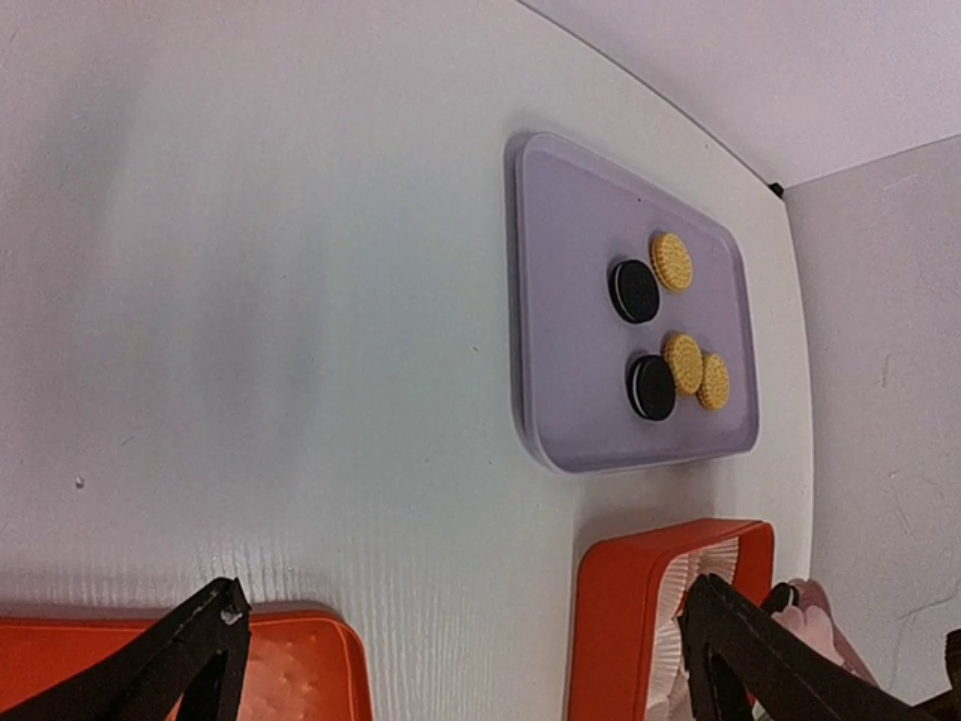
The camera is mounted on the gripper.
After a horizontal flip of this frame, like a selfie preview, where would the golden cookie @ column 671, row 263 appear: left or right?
Left.

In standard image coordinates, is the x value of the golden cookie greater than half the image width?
Yes.

